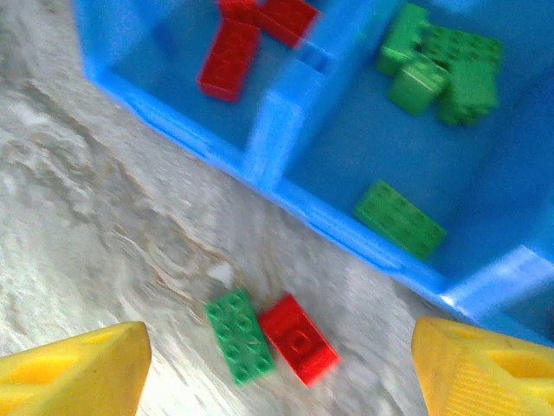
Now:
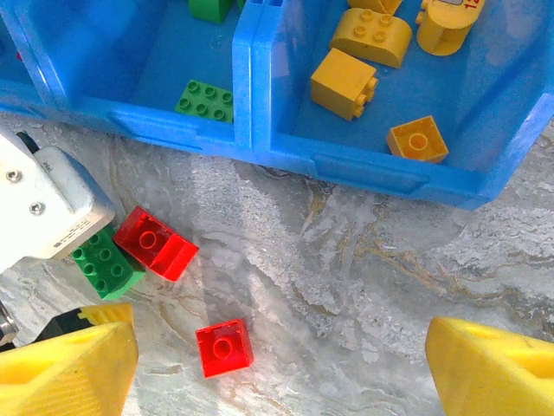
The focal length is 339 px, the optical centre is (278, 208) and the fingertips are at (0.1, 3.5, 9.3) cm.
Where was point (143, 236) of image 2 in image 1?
[294, 336]
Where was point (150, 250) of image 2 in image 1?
[299, 354]
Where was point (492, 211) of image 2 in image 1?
out of view
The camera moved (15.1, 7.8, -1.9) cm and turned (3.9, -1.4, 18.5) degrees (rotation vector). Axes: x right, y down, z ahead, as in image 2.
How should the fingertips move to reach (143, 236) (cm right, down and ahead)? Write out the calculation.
Match in image 1: (294, 336)
Lens distortion: small
Corrected for the turn = (294, 336) rotated by (-3.9, 1.4, -18.5) degrees = (348, 350)
Disparity in x = 348 − 143 = 205 px
Pixels from centre = 348 − 278 = 70 px
Depth = (focal length × move right − pixels from centre × move ahead) / disparity = (339 × 15.1 − 70 × (-1.9)) / 205 = (5118.9 − (-133)) / 205 = 5251.9 / 205 = 25.6 cm
Right of the camera = (x − centre x) × depth / focal length = (143 − 278) × 25.6 / 339 = -10.2 cm
Down from the camera = (y − centre y) × depth / focal length = (236 − 208) × 25.6 / 339 = 2.1 cm
From the fingertips = (right, down, depth) − fingertips = (-10.2, 2.1, 25.6) − (0.1, 3.5, 9.3) = (-10.3, -1.4, 16.3) cm
Between the fingers? no
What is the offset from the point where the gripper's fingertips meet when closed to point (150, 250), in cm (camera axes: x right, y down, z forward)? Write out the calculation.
Match in image 1: (299, 354)
Lens distortion: small
Corrected for the turn = (299, 354) rotated by (-3.9, 1.4, -18.5) degrees = (359, 366)
Disparity in x = 359 − 150 = 209 px
Pixels from centre = 359 − 278 = 81 px
Depth = (focal length × move right − pixels from centre × move ahead) / disparity = (339 × 15.1 − 81 × (-1.9)) / 209 = (5118.9 − (-153.9)) / 209 = 5272.8 / 209 = 25.2 cm
Right of the camera = (x − centre x) × depth / focal length = (150 − 278) × 25.2 / 339 = -9.5 cm
Down from the camera = (y − centre y) × depth / focal length = (250 − 208) × 25.2 / 339 = 3.1 cm
From the fingertips = (right, down, depth) − fingertips = (-9.5, 3.1, 25.2) − (0.1, 3.5, 9.3) = (-9.6, -0.4, 15.9) cm
Between the fingers? no
